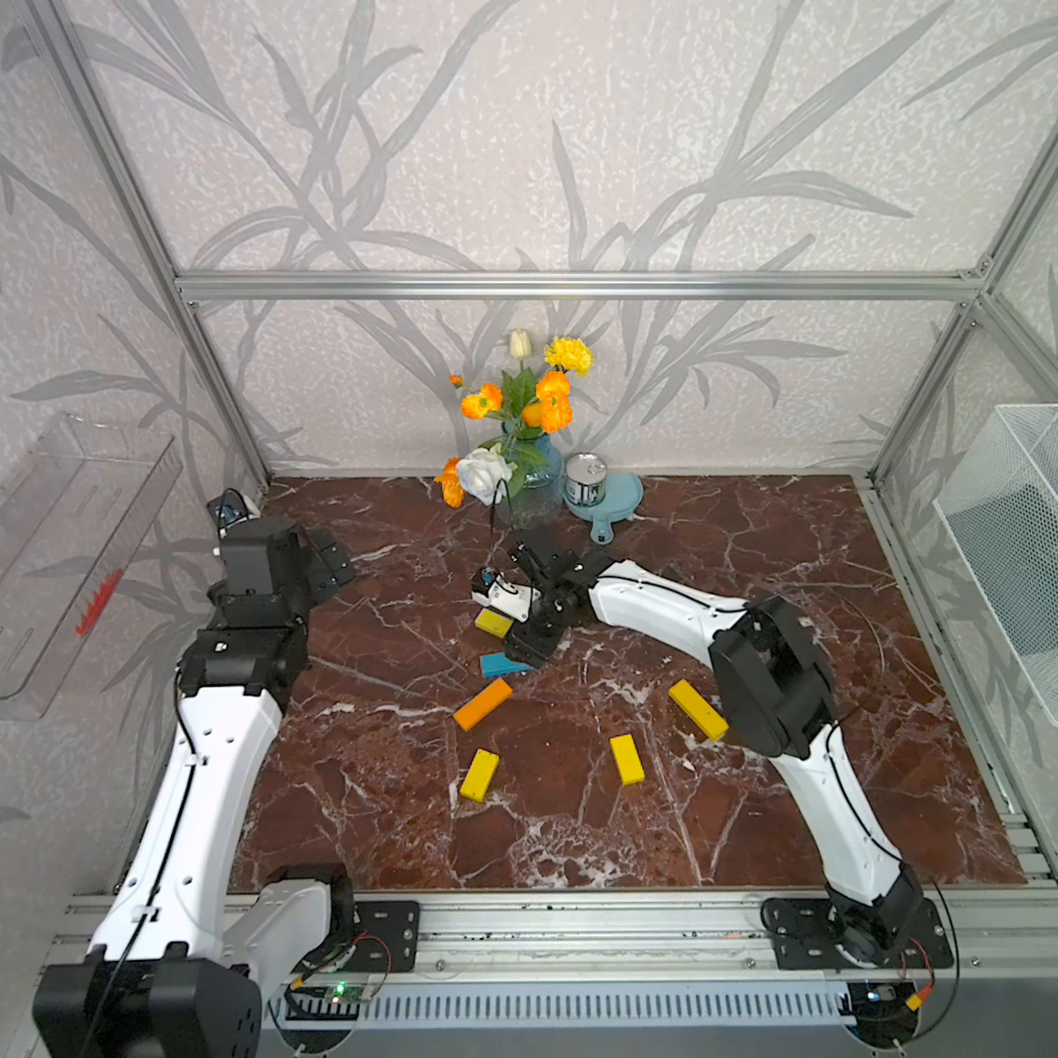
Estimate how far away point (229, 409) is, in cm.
111.5
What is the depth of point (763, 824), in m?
0.840
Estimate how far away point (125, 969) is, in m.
0.384
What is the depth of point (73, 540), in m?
0.791
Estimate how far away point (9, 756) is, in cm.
69.9
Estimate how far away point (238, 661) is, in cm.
51.4
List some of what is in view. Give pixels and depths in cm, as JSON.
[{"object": "orange block", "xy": [478, 708], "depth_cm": 93.1}, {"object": "aluminium front rail", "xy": [1032, 936], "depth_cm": 76.8}, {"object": "metal tin can", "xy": [586, 471], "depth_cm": 116.2}]
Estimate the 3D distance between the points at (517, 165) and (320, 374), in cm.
47.5
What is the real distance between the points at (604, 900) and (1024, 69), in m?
1.117
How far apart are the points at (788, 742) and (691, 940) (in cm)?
34.8
